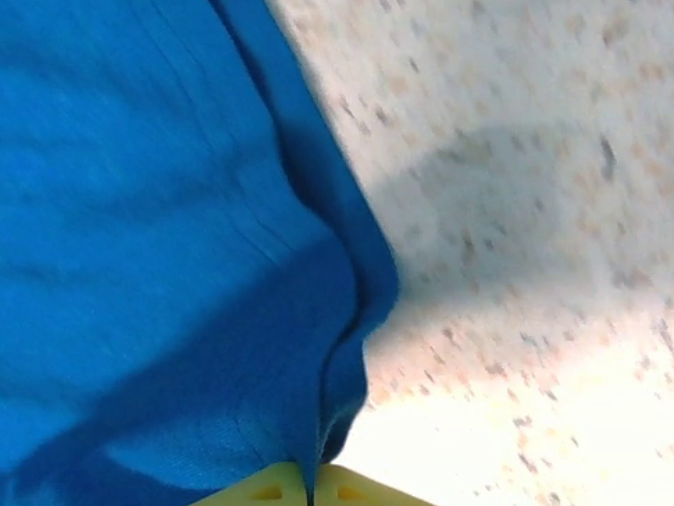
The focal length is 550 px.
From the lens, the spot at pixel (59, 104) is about 140 millimetres away.
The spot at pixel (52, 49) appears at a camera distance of 139 millimetres.
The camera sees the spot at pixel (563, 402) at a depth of 123 millimetres.
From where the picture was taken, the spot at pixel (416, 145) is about 123 millimetres away.
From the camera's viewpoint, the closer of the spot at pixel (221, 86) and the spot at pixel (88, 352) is the spot at pixel (221, 86).
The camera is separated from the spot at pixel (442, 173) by 123 millimetres.
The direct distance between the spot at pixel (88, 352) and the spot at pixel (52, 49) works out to 83 millimetres.
